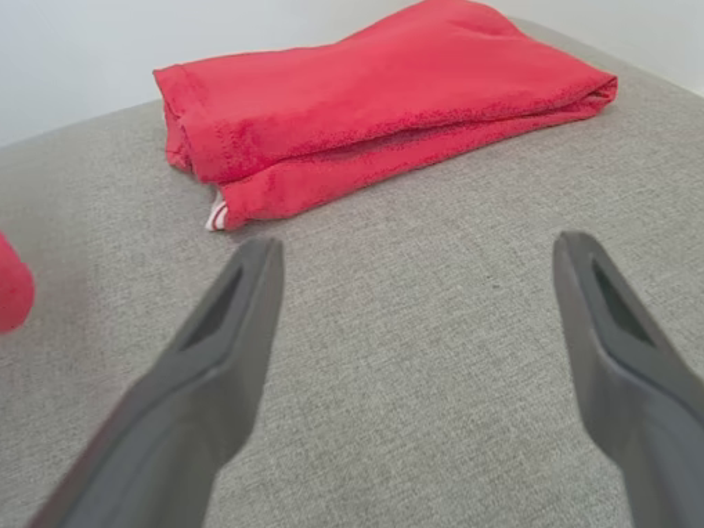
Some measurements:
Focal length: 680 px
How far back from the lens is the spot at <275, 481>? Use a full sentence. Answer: The spot at <275, 481> appears at a camera distance of 20.4 cm.
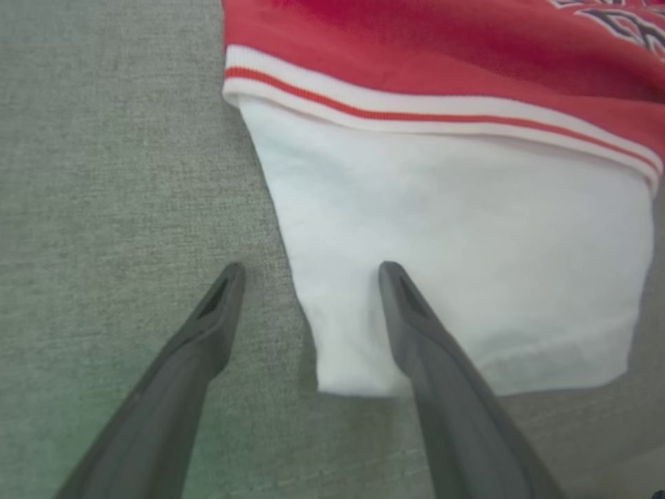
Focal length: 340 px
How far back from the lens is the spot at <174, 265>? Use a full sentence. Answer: The spot at <174, 265> appears at a camera distance of 10.1 cm.
